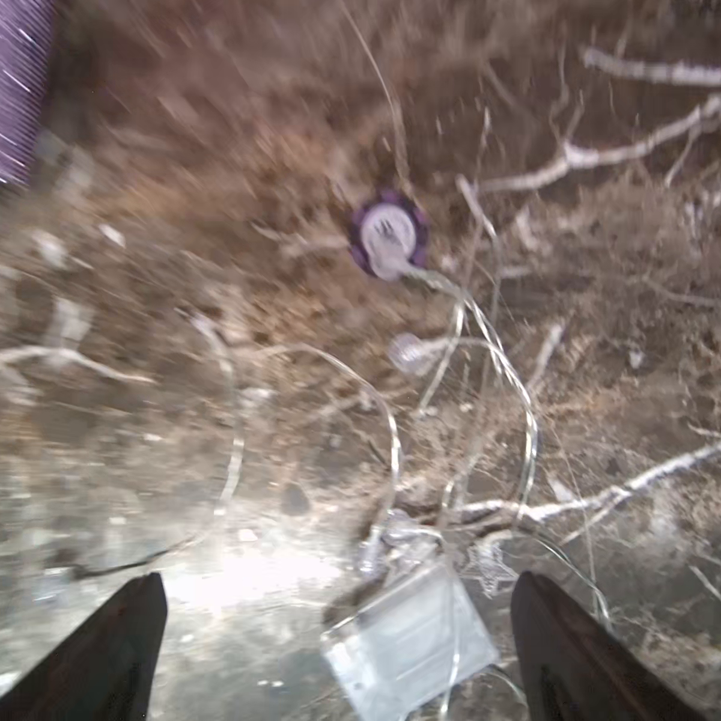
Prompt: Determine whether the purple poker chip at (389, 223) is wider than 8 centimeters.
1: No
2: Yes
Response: 1

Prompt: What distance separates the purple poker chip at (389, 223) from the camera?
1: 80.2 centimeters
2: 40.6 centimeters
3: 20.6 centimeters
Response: 3

